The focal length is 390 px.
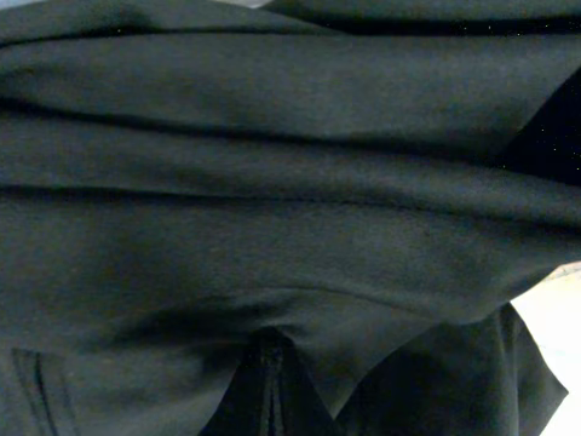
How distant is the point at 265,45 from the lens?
0.161 m

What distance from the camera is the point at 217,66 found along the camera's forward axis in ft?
0.520

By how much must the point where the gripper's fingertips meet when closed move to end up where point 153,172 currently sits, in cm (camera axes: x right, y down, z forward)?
(-5.1, -5.2, 6.3)

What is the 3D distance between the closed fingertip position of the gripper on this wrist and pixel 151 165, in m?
0.098

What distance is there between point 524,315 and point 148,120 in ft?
0.833

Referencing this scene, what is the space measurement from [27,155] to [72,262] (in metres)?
0.046

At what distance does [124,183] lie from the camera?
0.158 m

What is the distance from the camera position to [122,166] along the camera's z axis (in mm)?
156

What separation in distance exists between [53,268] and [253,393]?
126 millimetres

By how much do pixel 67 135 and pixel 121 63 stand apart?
3.6 cm

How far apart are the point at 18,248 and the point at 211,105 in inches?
3.80

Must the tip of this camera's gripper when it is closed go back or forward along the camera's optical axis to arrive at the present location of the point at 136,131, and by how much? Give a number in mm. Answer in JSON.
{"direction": "forward", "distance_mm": 63}

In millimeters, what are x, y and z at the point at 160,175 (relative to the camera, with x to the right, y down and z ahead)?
(-53, -17, 158)

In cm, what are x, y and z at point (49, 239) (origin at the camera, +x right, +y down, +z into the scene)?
(-9.7, 0.8, 15.3)

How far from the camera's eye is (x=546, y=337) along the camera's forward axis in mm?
267

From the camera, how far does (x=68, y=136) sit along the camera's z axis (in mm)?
154

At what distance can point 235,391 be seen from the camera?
0.219 ft

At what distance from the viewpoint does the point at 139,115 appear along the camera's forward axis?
0.527 ft

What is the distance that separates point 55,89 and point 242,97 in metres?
0.077

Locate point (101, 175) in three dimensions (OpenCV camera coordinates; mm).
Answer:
(-77, -17, 156)

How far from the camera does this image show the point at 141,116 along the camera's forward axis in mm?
161
